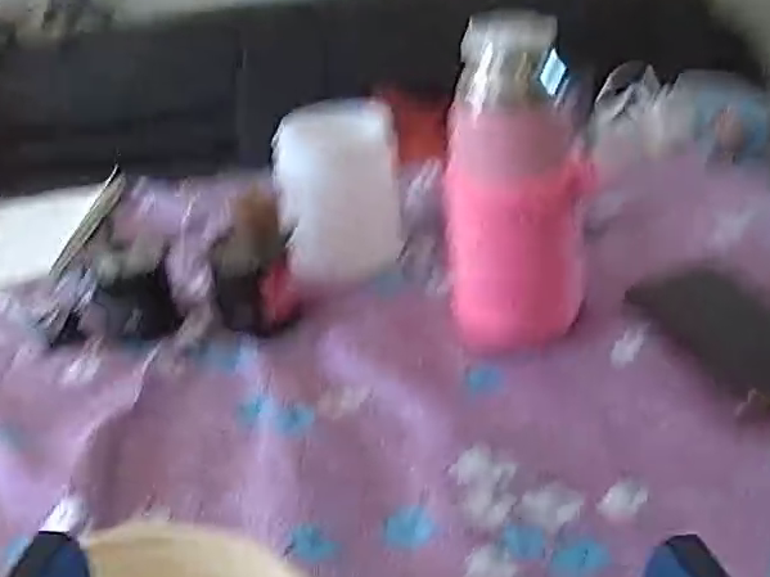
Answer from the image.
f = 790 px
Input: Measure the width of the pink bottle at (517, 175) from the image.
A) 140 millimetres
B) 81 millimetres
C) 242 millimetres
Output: B) 81 millimetres
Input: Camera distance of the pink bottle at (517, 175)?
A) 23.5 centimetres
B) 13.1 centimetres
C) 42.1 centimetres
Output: C) 42.1 centimetres
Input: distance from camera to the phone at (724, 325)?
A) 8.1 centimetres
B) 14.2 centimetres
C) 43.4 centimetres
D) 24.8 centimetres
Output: C) 43.4 centimetres
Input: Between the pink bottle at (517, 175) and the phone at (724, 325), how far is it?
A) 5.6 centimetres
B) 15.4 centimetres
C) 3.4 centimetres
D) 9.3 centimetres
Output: B) 15.4 centimetres
